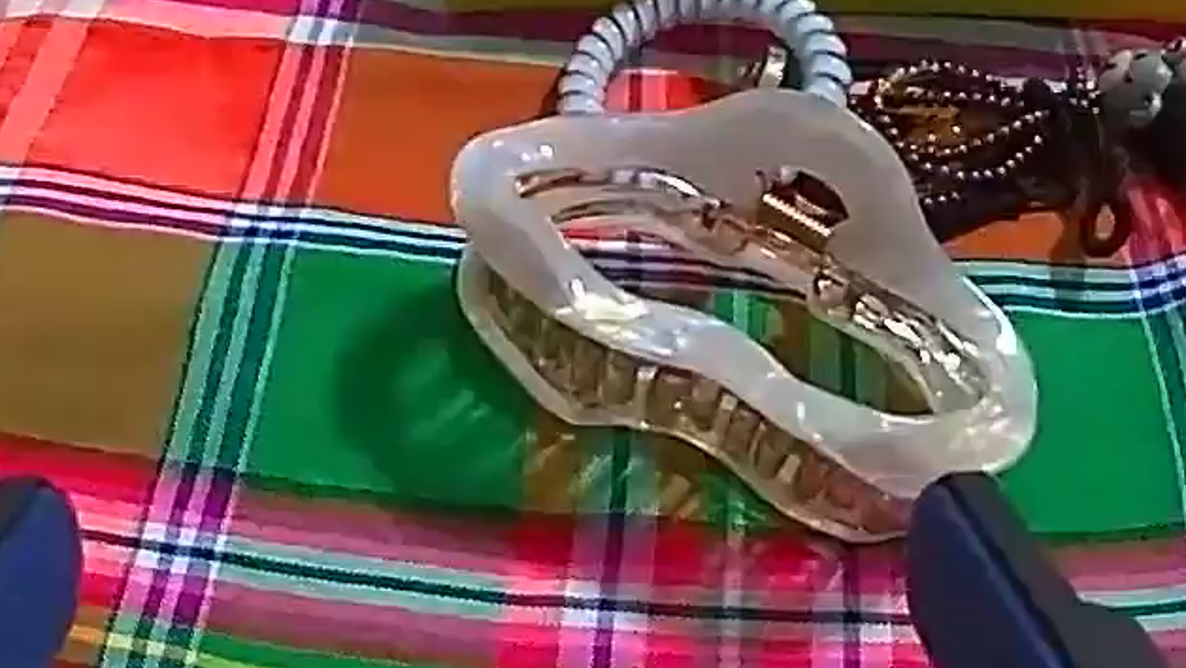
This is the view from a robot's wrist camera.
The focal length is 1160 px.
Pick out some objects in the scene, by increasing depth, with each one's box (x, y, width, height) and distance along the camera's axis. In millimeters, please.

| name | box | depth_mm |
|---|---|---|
| white hair claw clip | [453, 89, 582, 453] | 172 |
| brown beaded bracelet | [848, 60, 281, 197] | 199 |

